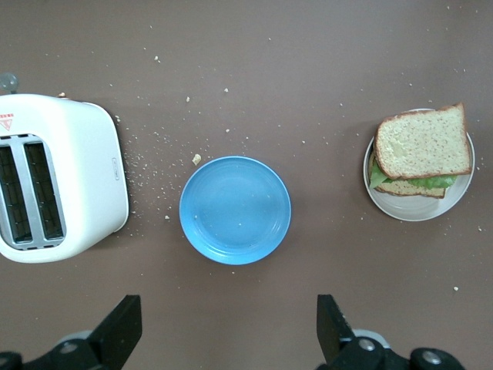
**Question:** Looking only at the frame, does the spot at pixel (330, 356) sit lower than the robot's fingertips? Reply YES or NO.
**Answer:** YES.

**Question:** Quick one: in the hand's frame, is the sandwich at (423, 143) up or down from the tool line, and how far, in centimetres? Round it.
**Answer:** Go 11 cm up.

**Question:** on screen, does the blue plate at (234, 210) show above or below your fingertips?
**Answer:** The blue plate at (234, 210) appears above the fingertips in the image.

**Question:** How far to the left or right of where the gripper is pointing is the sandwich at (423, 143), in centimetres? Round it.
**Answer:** Should be 29 cm to the right.

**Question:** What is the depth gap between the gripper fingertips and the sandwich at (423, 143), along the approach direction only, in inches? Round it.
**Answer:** I'd say 13 in.

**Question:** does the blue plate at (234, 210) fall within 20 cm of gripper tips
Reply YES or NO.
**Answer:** NO.

